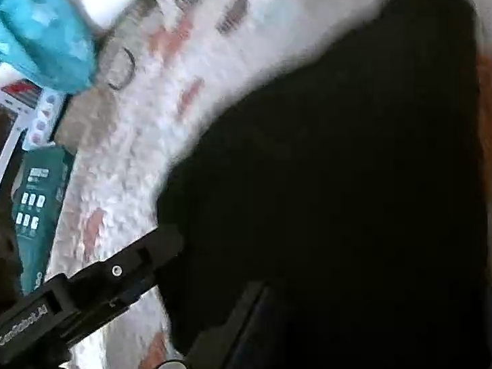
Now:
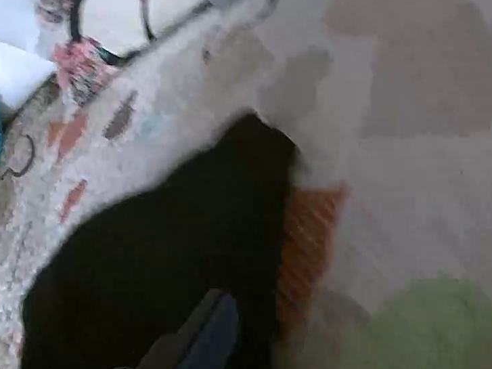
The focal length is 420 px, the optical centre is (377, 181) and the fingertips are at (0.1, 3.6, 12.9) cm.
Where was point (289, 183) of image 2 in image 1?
[476, 41]
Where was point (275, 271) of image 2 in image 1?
[474, 133]
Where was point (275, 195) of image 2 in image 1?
[460, 55]
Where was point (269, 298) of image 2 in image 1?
[473, 162]
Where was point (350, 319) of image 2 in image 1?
out of view
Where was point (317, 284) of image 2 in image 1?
out of view
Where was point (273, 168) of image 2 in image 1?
[455, 27]
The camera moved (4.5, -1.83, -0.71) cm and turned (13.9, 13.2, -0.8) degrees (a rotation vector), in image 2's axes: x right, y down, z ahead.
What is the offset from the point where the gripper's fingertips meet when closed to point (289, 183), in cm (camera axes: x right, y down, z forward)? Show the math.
In image 1: (476, 41)
Lens distortion: large, but it mostly cancels out here
Corrected for the turn = (476, 41) rotated by (-13.9, -13.2, 0.8) degrees = (376, 151)
Disparity in x = 376 - 289 = 87 px
Pixels from centre = 376 - 377 = -1 px
Depth = (focal length * move right - pixels from centre * move ahead) / disparity = (420 * 4.5 - (-1) * (-0.71)) / 87 = (1890 - 0.71) / 87 = 1889.29 / 87 = 21.7 cm
Right of the camera = (x - centre x) * depth / focal length = (289 - 377) * 21.7 / 420 = -4.5 cm
Down from the camera = (y - centre y) * depth / focal length = (183 - 181) * 21.7 / 420 = 0.1 cm
From the fingertips = (right, down, depth) - fingertips = (-4.5, 0.1, 21.7) - (0.1, 3.6, 12.9) = (-4.6, -3.5, 8.8) cm
Between the fingers? no
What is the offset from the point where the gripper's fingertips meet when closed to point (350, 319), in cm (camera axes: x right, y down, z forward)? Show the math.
In image 1: out of view, so can't triangulate
Depth by eye ≈ 15.9 cm
Right of the camera ≈ -1.1 cm
Down from the camera ≈ 5.4 cm
From the fingertips = (right, down, depth) - fingertips = (-1.1, 5.4, 15.9) - (0.1, 3.6, 12.9) = (-1.2, 1.8, 3.0) cm
Between the fingers? no
